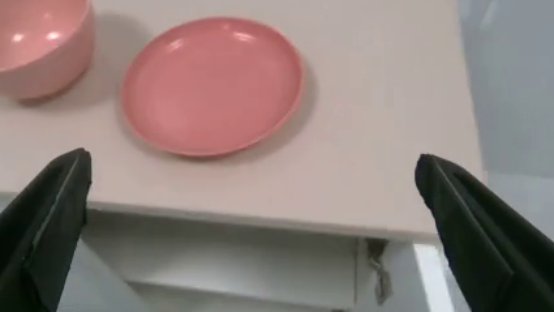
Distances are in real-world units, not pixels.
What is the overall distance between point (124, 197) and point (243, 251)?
15.02 inches

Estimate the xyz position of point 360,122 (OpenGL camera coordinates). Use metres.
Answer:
(0.070, 0.029, -0.386)

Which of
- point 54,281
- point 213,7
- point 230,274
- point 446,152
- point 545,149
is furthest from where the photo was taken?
point 545,149

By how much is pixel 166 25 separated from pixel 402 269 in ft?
1.114

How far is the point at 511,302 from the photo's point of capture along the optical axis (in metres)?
0.088

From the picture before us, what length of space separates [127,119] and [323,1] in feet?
0.819

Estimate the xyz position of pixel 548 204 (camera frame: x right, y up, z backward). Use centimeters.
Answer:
(68.9, -12.7, -118.5)

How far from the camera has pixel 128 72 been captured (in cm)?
39.4

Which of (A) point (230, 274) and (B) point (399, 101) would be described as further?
(A) point (230, 274)

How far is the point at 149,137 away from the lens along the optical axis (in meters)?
0.365

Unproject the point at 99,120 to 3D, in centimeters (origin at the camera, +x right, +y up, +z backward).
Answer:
(-16.6, 3.3, -38.5)

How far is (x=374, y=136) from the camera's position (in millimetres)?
378

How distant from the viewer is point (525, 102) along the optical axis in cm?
105.0

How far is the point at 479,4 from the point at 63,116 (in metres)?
0.776

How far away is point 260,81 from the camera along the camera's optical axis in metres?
0.411

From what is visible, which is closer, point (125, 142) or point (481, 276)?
point (481, 276)

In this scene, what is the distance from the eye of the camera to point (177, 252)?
701mm

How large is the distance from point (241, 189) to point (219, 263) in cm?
37.8

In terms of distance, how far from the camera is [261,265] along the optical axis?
686 mm

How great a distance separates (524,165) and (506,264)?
1.300m

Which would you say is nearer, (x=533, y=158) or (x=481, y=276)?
(x=481, y=276)

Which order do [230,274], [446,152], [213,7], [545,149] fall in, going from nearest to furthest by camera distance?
1. [446,152]
2. [213,7]
3. [230,274]
4. [545,149]

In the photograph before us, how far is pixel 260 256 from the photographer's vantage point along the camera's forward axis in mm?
694
